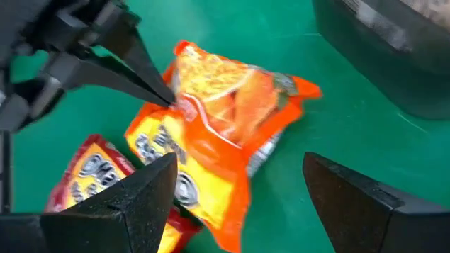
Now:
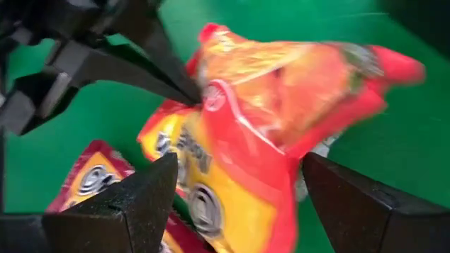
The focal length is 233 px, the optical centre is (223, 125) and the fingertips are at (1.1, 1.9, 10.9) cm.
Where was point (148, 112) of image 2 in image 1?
[133, 111]
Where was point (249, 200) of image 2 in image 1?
[216, 182]
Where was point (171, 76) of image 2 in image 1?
[149, 83]
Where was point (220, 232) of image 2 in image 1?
[197, 204]
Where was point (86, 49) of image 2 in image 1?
[75, 59]
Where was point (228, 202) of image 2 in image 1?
[202, 183]
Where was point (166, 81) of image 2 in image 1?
[145, 86]
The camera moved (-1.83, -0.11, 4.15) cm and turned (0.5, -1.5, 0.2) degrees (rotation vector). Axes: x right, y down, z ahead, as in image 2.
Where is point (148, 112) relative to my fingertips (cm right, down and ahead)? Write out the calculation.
Same point in image 1: (133, 111)
Lens distortion: small
Corrected for the turn = (133, 111) rotated by (-0.5, 1.5, -0.2) degrees = (140, 113)
Disparity in x = 140 - 148 = -8 px, too small to triangulate
Depth ≈ 19.8 cm
Right of the camera = (x - centre x) * depth / focal length = (148 - 223) * 19.8 / 233 = -6.4 cm
Down from the camera = (y - centre y) * depth / focal length = (112 - 125) * 19.8 / 233 = -1.1 cm
From the fingertips = (right, down, depth) - fingertips = (-6.4, -1.1, 19.8) - (1.1, 1.9, 10.9) = (-7.5, -3.0, 8.9) cm
Between the fingers? no
